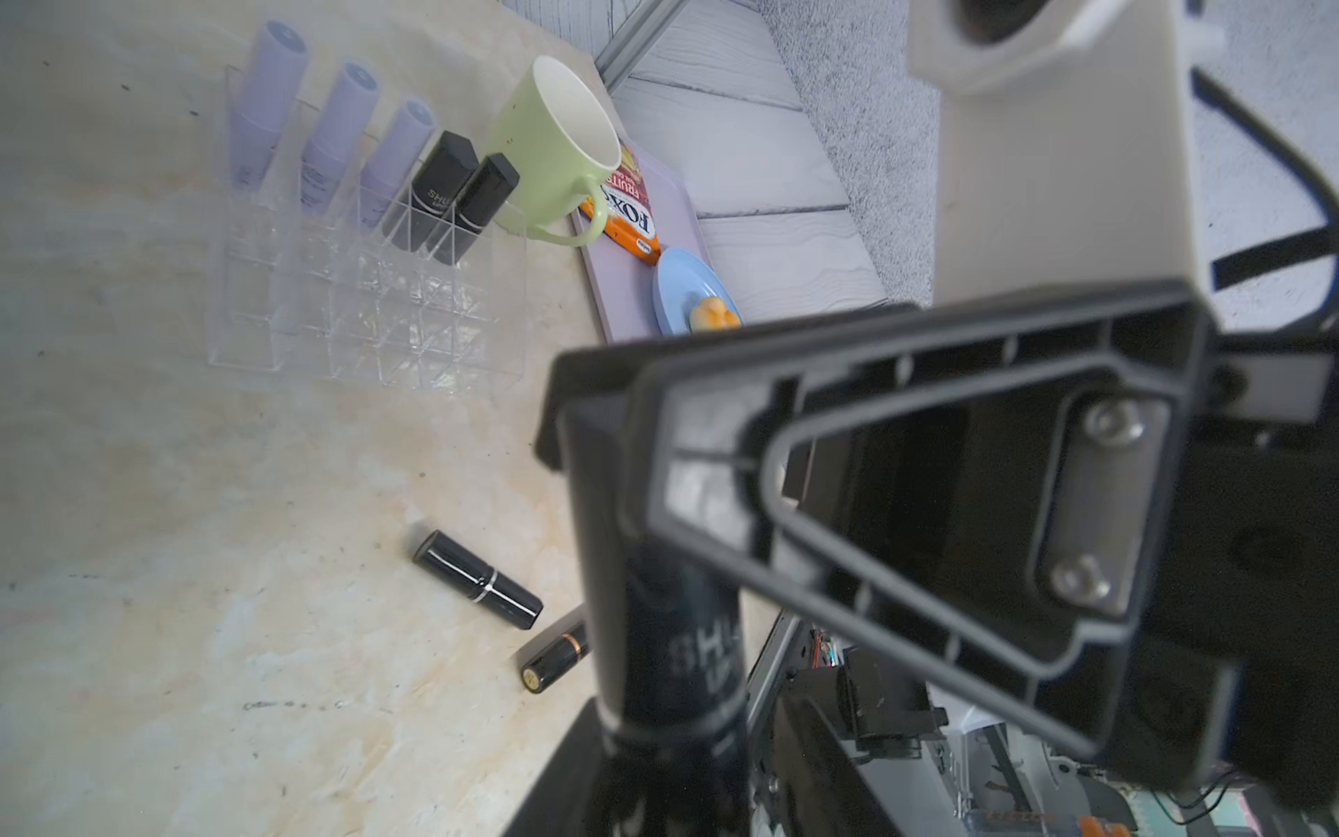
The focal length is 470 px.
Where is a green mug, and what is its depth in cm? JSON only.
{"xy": [551, 132], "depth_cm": 32.5}
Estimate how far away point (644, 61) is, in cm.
67.3
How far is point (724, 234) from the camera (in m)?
0.699
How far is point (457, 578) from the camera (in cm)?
25.5
